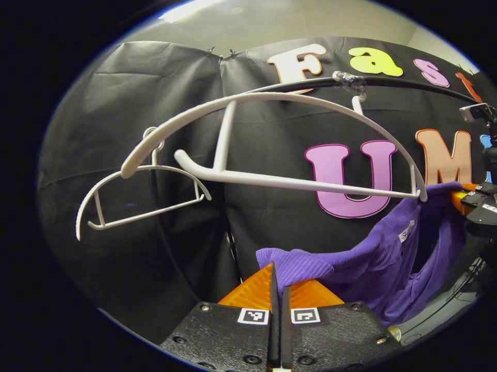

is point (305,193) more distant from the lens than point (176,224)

Yes

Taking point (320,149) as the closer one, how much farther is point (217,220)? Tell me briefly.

Looks like 9.6 cm.

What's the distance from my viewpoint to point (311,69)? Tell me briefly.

Roughly 45.6 cm from the viewpoint.

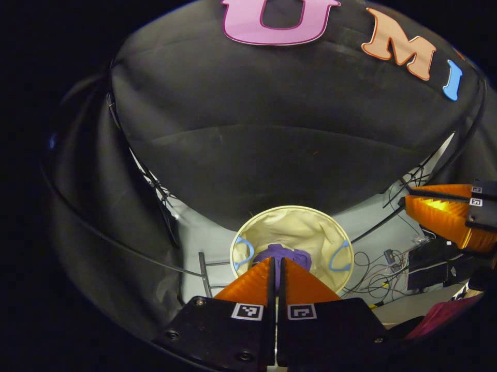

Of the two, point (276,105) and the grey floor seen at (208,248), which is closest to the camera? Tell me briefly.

Closer: point (276,105)

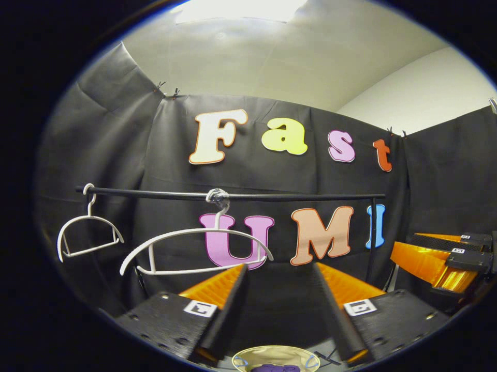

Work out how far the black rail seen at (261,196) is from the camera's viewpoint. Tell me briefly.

Its depth is about 34.1 cm.

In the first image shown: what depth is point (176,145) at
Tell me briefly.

47.1 cm, roughly.

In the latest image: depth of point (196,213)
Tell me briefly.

66.7 cm or so.

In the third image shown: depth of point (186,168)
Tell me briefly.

70.4 cm, roughly.

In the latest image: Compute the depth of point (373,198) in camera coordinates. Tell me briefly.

That's 37.3 cm.

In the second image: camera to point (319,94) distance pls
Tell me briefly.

It's about 32.9 cm away.

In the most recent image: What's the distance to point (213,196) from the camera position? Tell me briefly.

Estimated at 31.8 cm.

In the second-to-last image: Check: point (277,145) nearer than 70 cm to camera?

Yes

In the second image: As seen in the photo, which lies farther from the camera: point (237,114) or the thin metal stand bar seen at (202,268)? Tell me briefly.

the thin metal stand bar seen at (202,268)

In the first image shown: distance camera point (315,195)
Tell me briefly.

Estimated at 50.3 cm.

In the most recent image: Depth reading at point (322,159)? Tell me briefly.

Around 74.8 cm.

